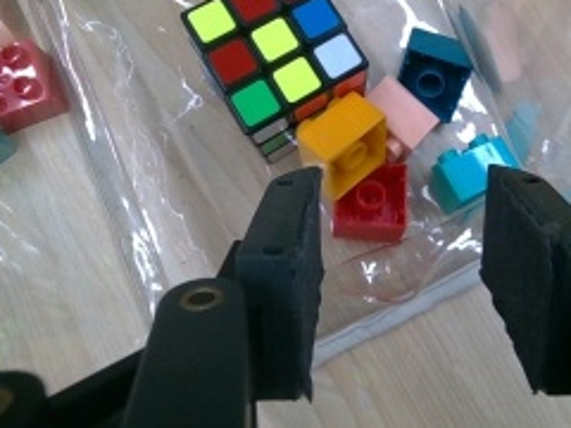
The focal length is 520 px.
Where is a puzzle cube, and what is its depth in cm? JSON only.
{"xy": [286, 63], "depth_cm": 20.0}
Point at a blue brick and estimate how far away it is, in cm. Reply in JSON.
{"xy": [457, 184], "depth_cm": 22.5}
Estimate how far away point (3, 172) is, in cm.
23.7
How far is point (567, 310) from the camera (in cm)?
6.7
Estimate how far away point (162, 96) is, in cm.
25.1
